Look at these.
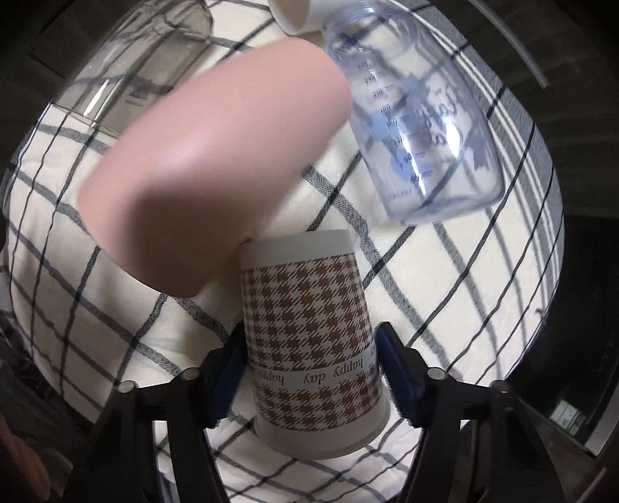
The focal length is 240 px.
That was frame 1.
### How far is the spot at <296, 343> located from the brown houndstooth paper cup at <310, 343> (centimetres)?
0.5

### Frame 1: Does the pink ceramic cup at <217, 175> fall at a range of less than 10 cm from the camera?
Yes.

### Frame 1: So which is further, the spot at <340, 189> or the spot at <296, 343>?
spot at <340, 189>

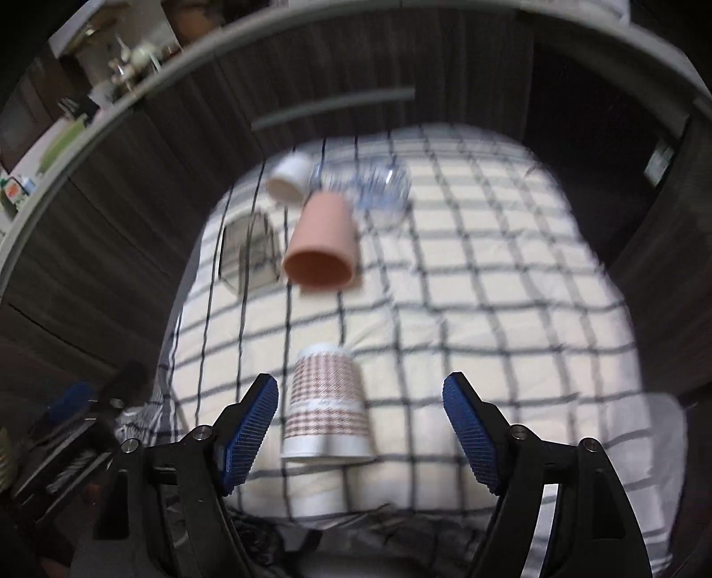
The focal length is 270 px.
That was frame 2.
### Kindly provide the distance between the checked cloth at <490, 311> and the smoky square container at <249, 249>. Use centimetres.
29.7

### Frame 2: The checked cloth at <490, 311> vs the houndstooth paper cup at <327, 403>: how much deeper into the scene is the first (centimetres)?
7.1

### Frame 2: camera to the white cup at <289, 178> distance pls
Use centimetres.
33.6

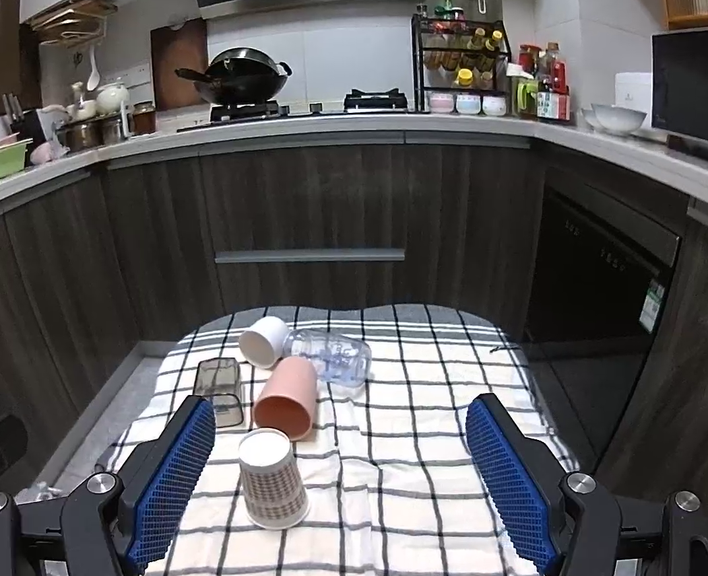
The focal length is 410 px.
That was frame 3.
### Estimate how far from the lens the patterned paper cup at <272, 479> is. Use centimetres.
34.5

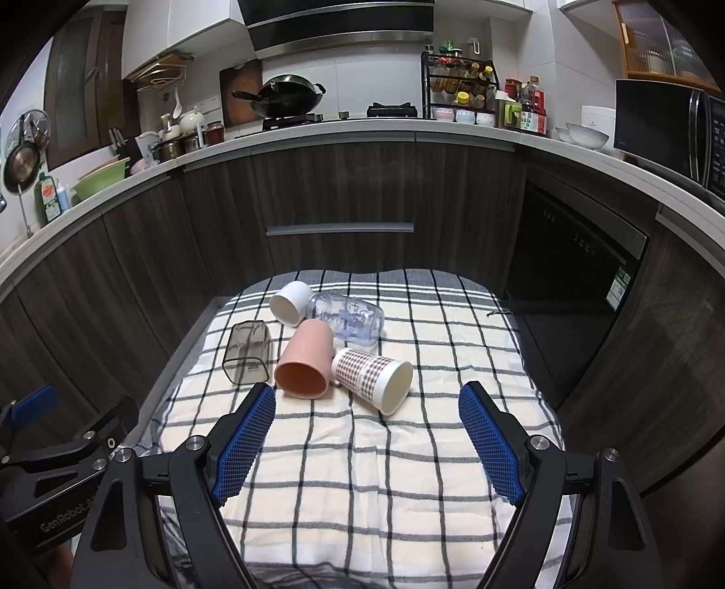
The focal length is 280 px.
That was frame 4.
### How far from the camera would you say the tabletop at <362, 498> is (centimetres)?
26.2

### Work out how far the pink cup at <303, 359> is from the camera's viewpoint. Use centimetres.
34.4

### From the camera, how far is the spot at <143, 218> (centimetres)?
76.1

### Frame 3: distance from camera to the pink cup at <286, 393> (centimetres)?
46.8

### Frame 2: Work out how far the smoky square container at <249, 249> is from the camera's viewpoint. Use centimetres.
33.3

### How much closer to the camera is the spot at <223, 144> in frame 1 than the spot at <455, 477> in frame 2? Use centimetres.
13.2

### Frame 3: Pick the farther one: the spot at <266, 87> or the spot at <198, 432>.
spot at <266, 87>

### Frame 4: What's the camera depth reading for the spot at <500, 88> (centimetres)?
87.1

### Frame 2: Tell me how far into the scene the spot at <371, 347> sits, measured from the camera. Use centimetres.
26.8

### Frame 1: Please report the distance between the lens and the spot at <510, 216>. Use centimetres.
15.9

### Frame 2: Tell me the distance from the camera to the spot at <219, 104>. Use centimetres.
68.5

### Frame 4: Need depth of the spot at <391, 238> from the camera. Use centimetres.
104.9

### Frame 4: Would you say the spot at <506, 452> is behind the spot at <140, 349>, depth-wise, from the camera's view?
No.

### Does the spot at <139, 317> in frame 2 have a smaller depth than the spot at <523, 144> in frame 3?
Yes.

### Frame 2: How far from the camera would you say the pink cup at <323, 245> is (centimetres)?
25.1

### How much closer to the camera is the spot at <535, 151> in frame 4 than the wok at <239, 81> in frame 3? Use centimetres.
48.8

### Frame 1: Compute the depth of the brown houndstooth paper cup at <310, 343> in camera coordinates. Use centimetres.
8.5

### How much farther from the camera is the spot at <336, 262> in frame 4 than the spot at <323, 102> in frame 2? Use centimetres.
39.8

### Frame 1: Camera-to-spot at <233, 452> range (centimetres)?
14.8

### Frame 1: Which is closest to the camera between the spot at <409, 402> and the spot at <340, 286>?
spot at <409, 402>

